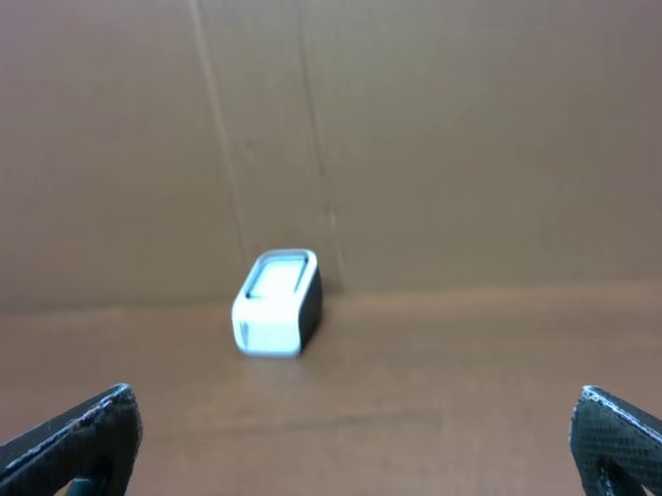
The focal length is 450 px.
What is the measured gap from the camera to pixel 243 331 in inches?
21.52

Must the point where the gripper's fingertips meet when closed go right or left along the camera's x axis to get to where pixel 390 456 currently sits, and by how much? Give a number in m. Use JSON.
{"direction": "right", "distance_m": 0.045}

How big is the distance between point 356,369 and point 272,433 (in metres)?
0.11

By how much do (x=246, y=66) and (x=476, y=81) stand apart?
303 millimetres

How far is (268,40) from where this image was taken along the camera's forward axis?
58.8 centimetres

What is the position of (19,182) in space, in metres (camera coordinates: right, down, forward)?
(-0.521, -0.110, 0.771)

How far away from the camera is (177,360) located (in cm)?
58.3

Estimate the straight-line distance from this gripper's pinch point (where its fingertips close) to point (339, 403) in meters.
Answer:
0.37

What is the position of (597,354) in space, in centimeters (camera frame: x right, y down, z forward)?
(26.7, 10.7, 43.2)

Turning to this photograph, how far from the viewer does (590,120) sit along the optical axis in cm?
52.0

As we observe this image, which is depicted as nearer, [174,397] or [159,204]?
[174,397]

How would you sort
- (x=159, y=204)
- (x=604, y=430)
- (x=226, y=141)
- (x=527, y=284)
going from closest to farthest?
(x=604, y=430) → (x=527, y=284) → (x=226, y=141) → (x=159, y=204)

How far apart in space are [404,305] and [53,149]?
60.6 cm

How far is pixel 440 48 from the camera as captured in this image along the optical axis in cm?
53.7

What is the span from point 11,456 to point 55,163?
798 mm

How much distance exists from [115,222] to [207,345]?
0.29 metres

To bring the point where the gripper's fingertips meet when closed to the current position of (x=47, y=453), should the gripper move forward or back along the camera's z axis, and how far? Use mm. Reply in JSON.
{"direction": "back", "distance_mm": 24}

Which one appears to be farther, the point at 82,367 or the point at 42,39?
the point at 42,39

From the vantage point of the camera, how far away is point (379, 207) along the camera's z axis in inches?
24.55

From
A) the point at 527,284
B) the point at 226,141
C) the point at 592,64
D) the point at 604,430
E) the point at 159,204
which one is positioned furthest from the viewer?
the point at 159,204

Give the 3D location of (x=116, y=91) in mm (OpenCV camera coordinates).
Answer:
(-313, -230, 667)

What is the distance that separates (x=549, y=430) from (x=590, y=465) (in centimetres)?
31.8

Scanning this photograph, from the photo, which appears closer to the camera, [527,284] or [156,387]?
[156,387]

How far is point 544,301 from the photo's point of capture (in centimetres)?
54.6

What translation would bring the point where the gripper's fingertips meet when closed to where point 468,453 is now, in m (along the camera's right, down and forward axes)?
(0.106, 0.131, 0.257)

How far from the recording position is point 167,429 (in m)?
0.46

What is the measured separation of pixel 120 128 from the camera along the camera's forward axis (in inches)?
27.05
